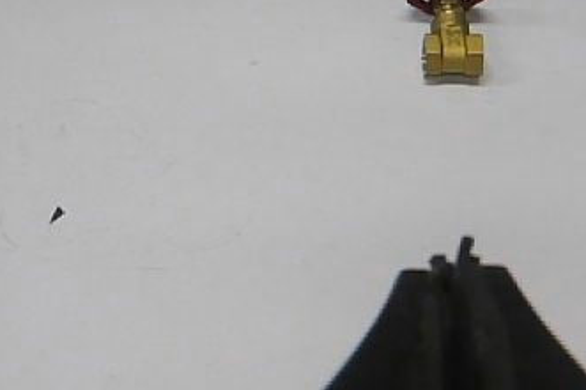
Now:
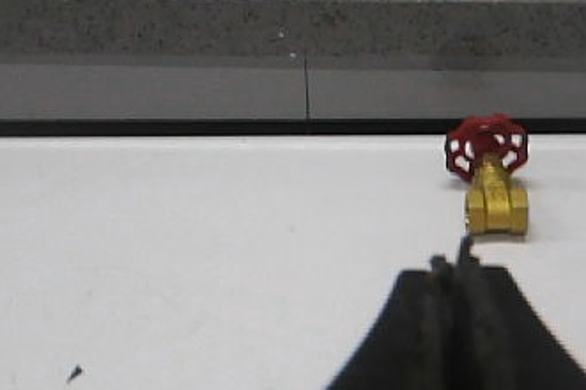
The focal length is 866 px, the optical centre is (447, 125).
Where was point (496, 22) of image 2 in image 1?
out of view
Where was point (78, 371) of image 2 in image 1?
[60, 212]
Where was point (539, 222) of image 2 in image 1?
[493, 62]
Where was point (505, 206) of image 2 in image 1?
[461, 51]
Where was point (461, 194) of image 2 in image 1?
[419, 28]
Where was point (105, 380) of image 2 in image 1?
[85, 222]
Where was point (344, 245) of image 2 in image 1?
[305, 83]
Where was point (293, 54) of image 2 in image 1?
out of view
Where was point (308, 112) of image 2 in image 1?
out of view
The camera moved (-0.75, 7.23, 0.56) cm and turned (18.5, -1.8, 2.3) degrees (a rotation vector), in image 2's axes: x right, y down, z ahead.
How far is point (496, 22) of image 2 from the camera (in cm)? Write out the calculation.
Same point in image 1: out of view, so can't triangulate
Estimated depth ≈ 56.6 cm
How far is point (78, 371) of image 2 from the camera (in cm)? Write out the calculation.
Same point in image 1: (60, 212)
Lens distortion: small
With the camera's turn undone = (60, 212) rotated by (-18.5, 1.8, -2.3) degrees = (68, 528)
Disparity in y = 528 − 371 = 157 px
Pixels from centre = 528 − 125 = 403 px
Depth = (focal length × move down − pixels from centre × move ahead) / disparity = (866 × 7.23 − 403 × 0.56) / 157 = (6261.18 − 225.68) / 157 = 6035.5 / 157 = 38.4 cm
